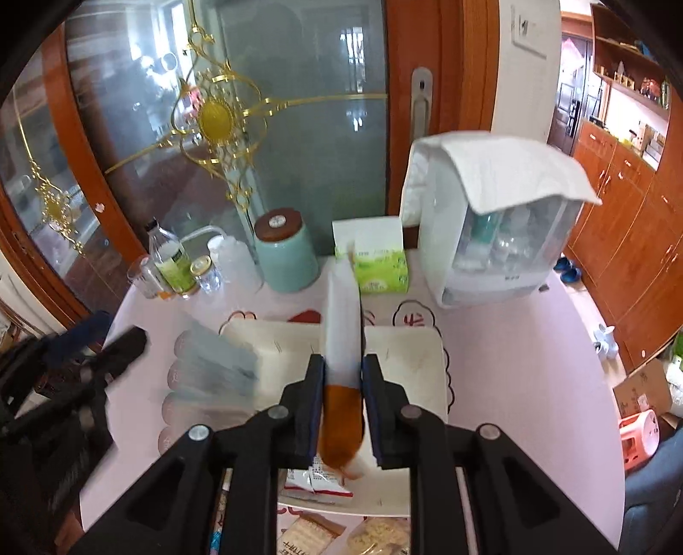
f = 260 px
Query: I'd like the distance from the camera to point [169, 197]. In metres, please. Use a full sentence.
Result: Along the camera's viewing axis, point [169, 197] is 0.430 metres out.
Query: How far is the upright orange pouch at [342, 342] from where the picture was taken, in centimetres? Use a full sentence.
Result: The depth of the upright orange pouch at [342, 342] is 11.1 centimetres.
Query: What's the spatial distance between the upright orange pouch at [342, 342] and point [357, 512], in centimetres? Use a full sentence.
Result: In the real scene, the upright orange pouch at [342, 342] and point [357, 512] are separated by 22.9 centimetres, point to point.
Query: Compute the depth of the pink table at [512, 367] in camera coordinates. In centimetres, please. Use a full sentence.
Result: In camera coordinates, the pink table at [512, 367] has a depth of 36.7 centimetres.
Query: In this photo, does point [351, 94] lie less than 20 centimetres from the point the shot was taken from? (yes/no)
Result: no
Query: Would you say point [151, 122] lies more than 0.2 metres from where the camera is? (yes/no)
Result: yes
